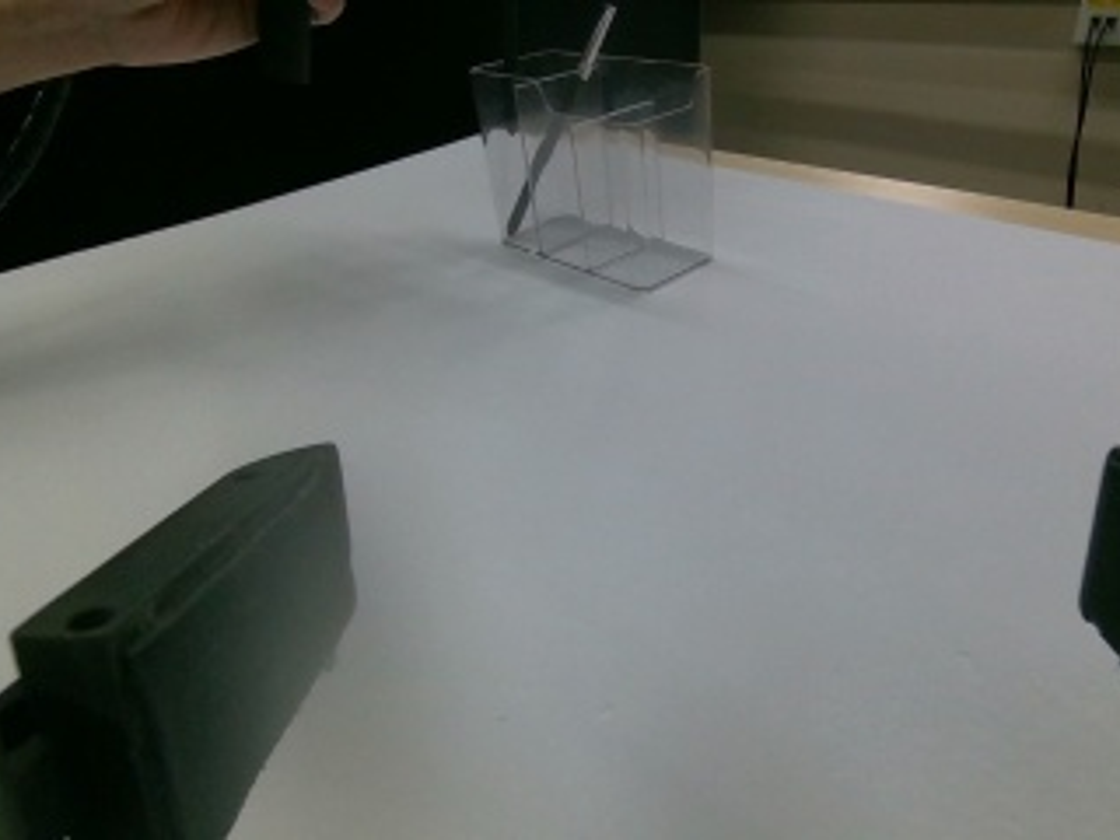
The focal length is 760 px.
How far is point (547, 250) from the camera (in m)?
0.431
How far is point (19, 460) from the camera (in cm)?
30.9
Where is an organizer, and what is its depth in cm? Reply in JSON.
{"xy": [607, 166], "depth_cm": 36.5}
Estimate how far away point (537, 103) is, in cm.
38.1
